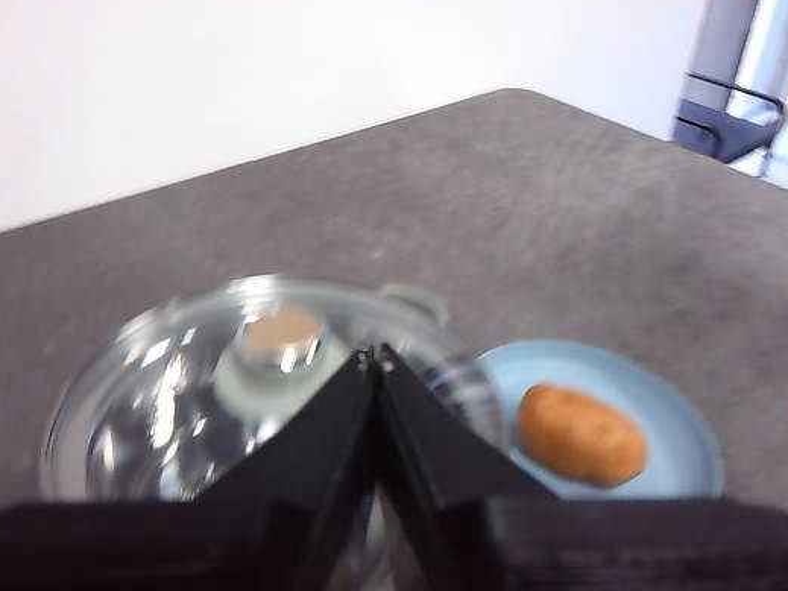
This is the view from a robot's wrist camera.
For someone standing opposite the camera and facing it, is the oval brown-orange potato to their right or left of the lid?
left
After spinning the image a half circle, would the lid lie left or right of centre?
right
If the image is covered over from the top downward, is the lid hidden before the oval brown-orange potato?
yes
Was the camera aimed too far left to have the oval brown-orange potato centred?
yes
